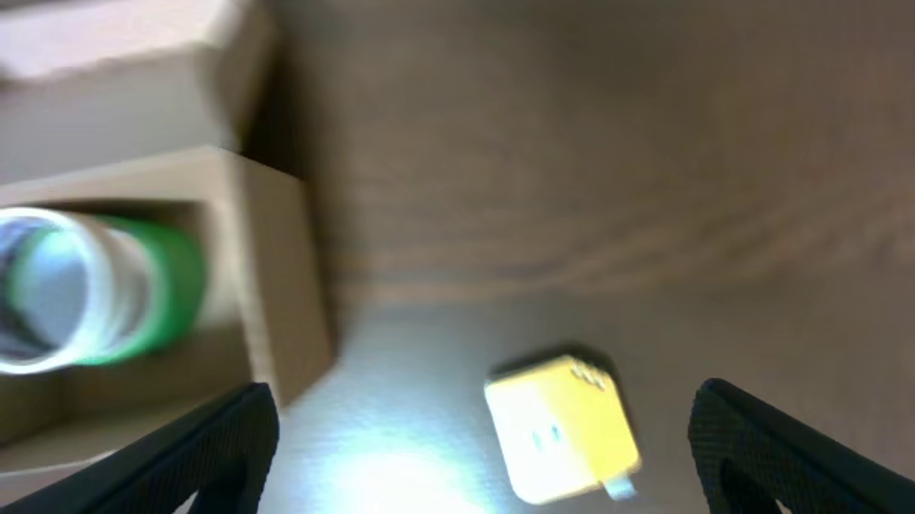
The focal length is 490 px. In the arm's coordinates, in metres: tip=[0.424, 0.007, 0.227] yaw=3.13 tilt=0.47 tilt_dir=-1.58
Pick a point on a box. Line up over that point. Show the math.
Box: pixel (82, 408)
Where the gripper would land: (482, 307)
Error right in the image ≈ -0.274 m
Error up in the image ≈ -0.071 m
Image right, in the arm's axes = (cos(yaw), sin(yaw)) = (cos(3.13), sin(3.13)) = (-1.000, 0.012)
Image up, in the arm's axes = (-sin(yaw), cos(yaw)) = (-0.012, -1.000)
Move = error right × image right + error up × image up = -0.274 × (-1.000, 0.012) + (-0.071) × (-0.012, -1.000) = (0.275, 0.068) m
New position = tip + move = (0.424, 0.007) + (0.275, 0.068) = (0.699, 0.075) m
Distance to move = √(0.275² + 0.068²) = 0.283 m
Already lined up (within 0.02 m)? 0.283 ≥ 0.02, so no
